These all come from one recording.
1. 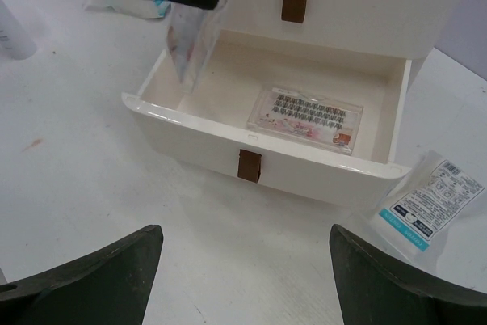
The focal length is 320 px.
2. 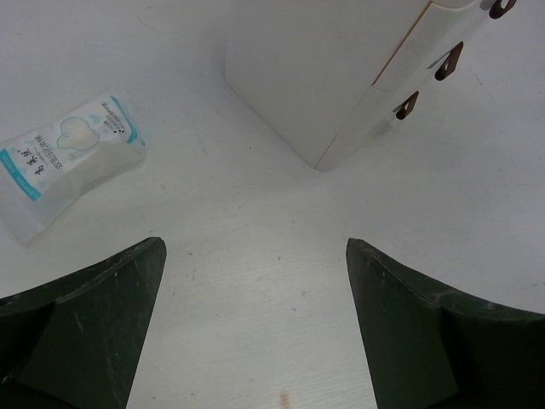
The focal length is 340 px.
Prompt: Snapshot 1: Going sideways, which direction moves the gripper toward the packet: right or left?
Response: right

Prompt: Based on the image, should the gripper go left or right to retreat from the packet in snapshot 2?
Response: right

